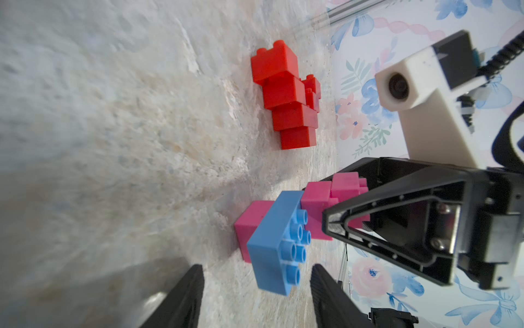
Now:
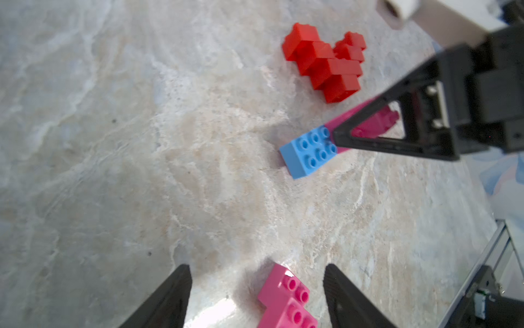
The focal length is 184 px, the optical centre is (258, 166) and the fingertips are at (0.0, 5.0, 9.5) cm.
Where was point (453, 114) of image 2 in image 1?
[459, 242]
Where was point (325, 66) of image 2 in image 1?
[297, 112]
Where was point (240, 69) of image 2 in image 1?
[192, 73]
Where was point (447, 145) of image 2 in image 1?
[441, 268]
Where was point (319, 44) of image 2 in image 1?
[298, 82]
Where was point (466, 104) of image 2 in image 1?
[470, 235]
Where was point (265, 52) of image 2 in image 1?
[232, 59]
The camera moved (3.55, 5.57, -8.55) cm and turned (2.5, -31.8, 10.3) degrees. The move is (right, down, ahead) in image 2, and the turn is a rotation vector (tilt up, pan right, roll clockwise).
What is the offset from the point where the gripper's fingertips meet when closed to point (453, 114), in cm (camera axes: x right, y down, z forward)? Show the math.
Same point in image 1: (459, 242)
Lens distortion: small
Without the rotation = (459, 242) rotated by (-2.5, 31.8, -10.3) degrees = (1392, 317)
Shift in x = 1392 - 453 = 939 px
Pixels from centre = 1392 - 258 = 1134 px
Depth = (focal length * move right - pixels from centre * move ahead) / shift = (184 * 3.55 - 1134 * (-8.55)) / 939 = (653.2 - (-9695.7)) / 939 = 10348.9 / 939 = 11.0 cm
Right of the camera = (x - centre x) * depth / focal length = (453 - 258) * 11.0 / 184 = 11.7 cm
Down from the camera = (y - centre y) * depth / focal length = (114 - 166) * 11.0 / 184 = -3.1 cm
Offset = (right, down, depth) - fingertips = (11.7, -3.1, 11.0) - (0.0, 5.0, 9.5) = (11.7, -8.1, 1.5) cm
Between the fingers? no
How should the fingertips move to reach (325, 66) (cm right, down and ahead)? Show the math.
Same point in image 1: (297, 112)
Lens distortion: small
Without the rotation = (297, 112) rotated by (-2.5, 31.8, -10.3) degrees = (416, 86)
Shift in x = 416 - 325 = 91 px
Pixels from centre = 416 - 258 = 158 px
Depth = (focal length * move right - pixels from centre * move ahead) / shift = (184 * 3.55 - 158 * (-8.55)) / 91 = (653.2 - (-1350.9)) / 91 = 2004.1 / 91 = 22.0 cm
Right of the camera ≈ 8.1 cm
Down from the camera ≈ -11.2 cm
Offset = (right, down, depth) - fingertips = (8.1, -11.2, 22.0) - (0.0, 5.0, 9.5) = (8.1, -16.2, 12.5) cm
Between the fingers? no
